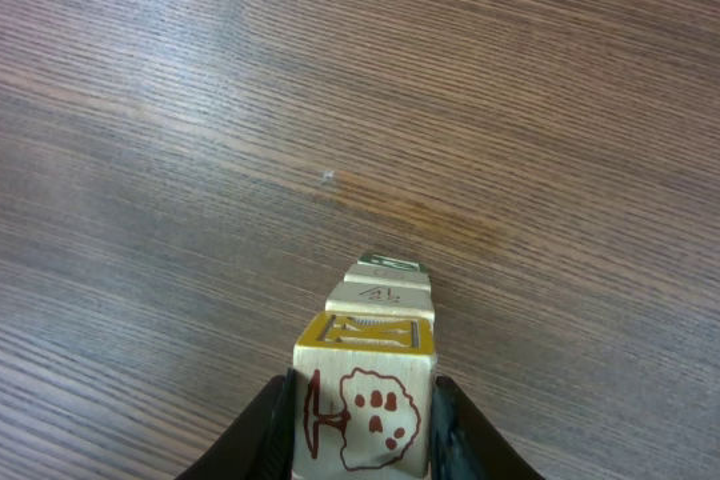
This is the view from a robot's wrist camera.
<question>What distance separates the tower at (x=379, y=300) from the camera?</question>
<answer>By my estimate, the tower at (x=379, y=300) is 12.6cm from the camera.</answer>
<question>what in-plane offset gets the end effector aligned with the tower at (x=379, y=300) in the wrist cam view</question>
<answer>Lining up the fingers on the tower at (x=379, y=300) means moving them 0.4cm right and 0.2cm up.</answer>
